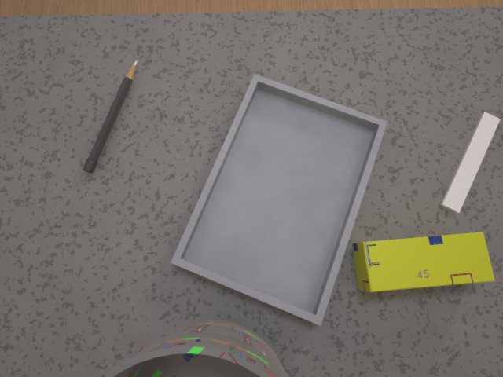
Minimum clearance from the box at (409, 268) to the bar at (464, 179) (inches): 0.7
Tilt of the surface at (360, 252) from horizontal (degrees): 90
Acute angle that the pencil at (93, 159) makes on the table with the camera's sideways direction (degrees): 73
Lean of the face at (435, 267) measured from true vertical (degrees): 90
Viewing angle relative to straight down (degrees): 13
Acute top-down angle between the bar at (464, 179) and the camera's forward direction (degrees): 30
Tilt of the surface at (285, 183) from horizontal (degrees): 0
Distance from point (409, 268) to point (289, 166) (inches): 4.9
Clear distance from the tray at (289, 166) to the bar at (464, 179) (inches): 2.7
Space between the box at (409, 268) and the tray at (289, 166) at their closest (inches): 0.3
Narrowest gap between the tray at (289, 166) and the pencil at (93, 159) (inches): 3.9
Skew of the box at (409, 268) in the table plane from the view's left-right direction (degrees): 5
